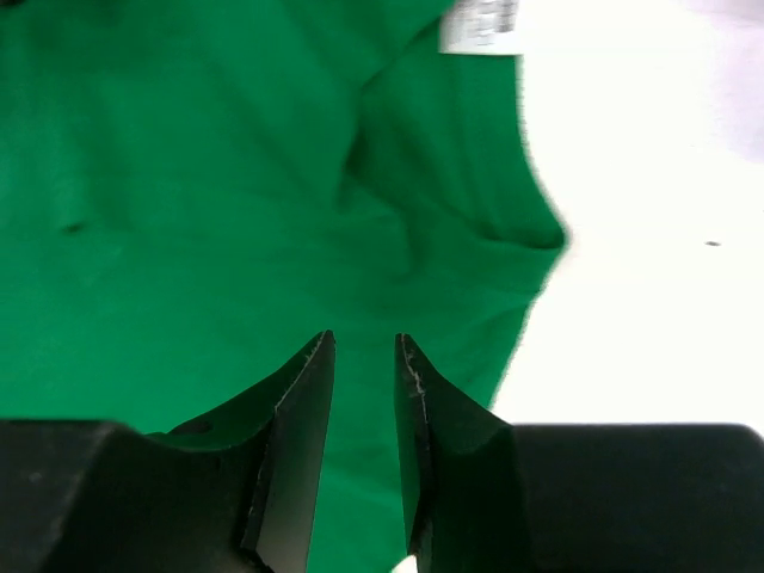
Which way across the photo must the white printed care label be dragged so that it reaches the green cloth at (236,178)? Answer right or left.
Left
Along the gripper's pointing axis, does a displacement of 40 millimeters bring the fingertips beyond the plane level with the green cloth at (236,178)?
Nope
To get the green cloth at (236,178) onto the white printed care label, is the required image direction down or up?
Up
